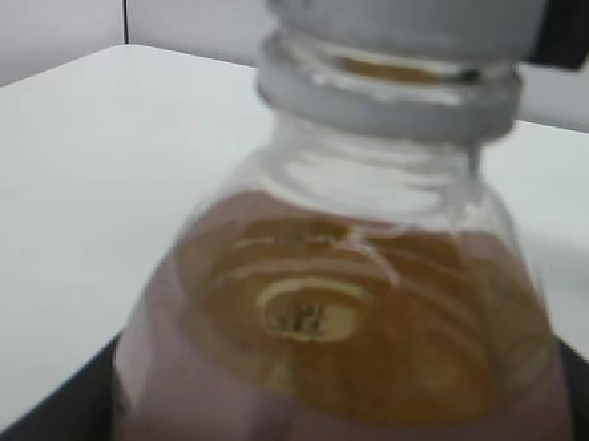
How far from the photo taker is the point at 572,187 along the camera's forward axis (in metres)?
0.489

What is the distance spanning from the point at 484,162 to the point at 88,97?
344 mm

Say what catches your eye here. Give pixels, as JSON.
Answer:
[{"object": "bottle", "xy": [345, 381]}]

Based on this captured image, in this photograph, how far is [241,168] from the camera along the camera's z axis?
47.0 centimetres

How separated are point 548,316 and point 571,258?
7.5 centimetres

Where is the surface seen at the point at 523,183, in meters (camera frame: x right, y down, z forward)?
(0.173, -0.028, 0.490)

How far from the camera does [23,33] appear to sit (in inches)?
25.06

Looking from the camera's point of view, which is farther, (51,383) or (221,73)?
(221,73)

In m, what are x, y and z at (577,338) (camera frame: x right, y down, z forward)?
(0.144, 0.059, 0.334)

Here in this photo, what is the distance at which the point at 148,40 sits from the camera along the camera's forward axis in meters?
0.730

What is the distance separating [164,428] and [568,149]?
0.543 metres

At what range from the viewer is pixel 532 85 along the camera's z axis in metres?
0.608

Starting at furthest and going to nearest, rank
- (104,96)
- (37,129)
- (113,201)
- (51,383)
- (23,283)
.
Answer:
1. (104,96)
2. (37,129)
3. (113,201)
4. (23,283)
5. (51,383)

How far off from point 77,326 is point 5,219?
0.114 m

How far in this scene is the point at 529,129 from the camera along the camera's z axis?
0.591 metres

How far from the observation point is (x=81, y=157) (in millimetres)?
473

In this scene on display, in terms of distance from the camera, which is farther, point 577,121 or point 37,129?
point 577,121

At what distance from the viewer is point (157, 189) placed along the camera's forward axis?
0.439 metres
